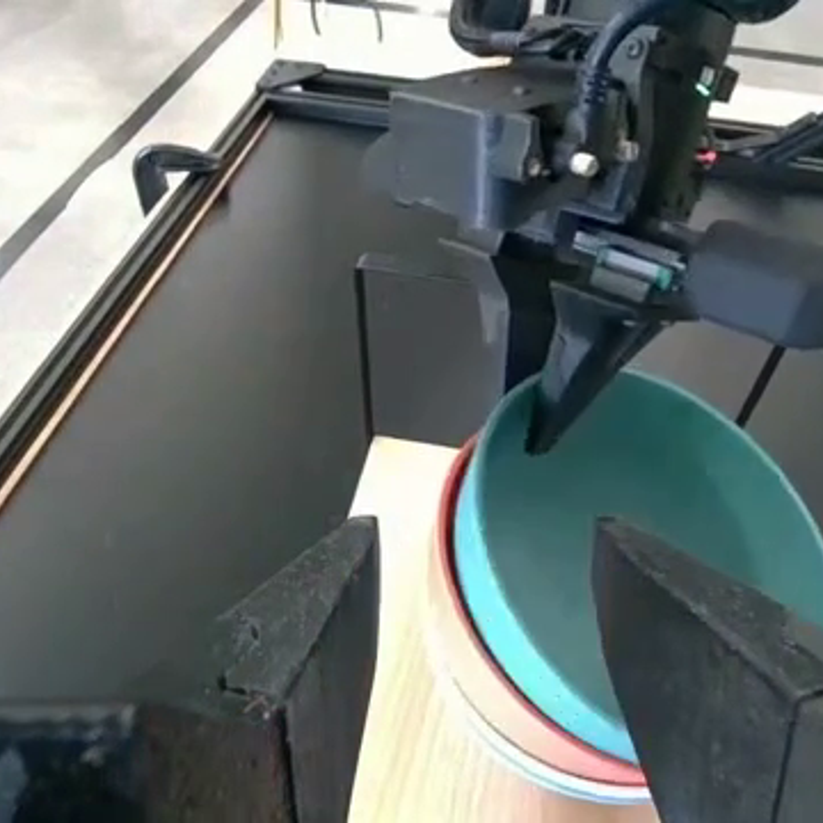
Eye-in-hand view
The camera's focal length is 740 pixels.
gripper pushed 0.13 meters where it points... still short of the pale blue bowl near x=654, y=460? yes
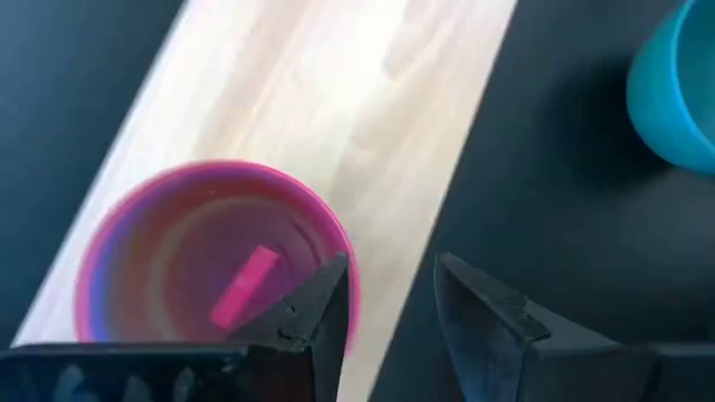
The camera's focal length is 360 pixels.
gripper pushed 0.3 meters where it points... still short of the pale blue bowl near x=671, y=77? no
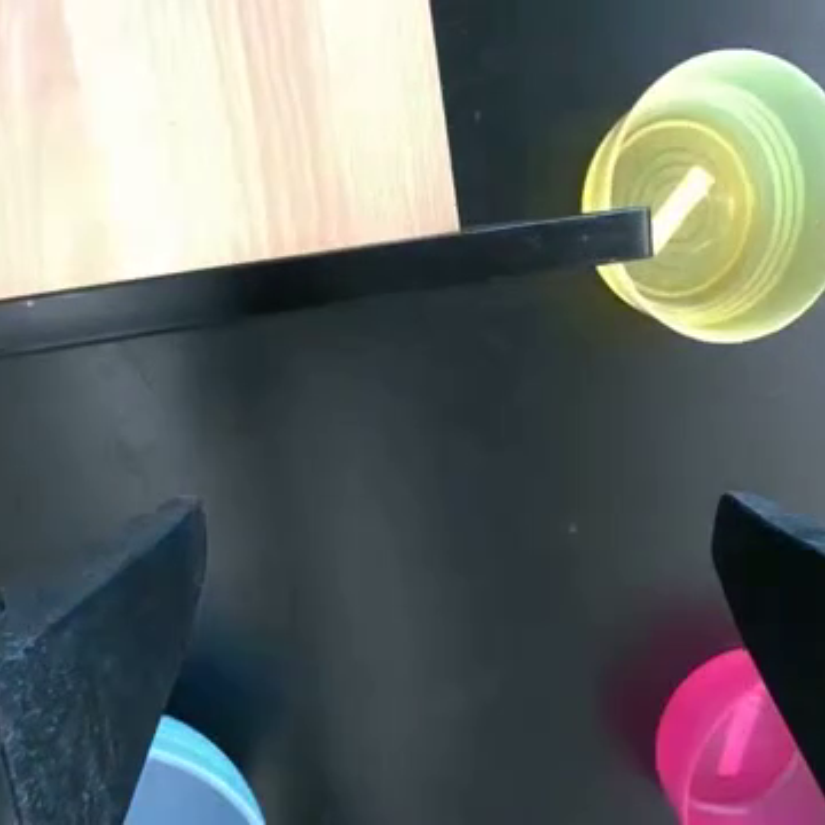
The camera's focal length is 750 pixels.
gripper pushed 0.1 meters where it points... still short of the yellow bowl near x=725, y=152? yes
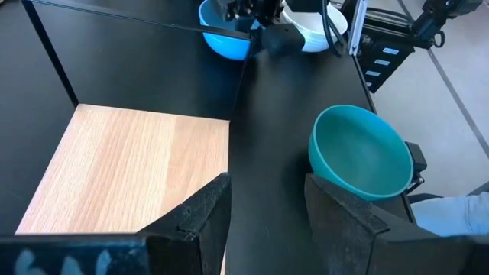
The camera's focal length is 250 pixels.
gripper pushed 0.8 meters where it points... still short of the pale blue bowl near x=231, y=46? no
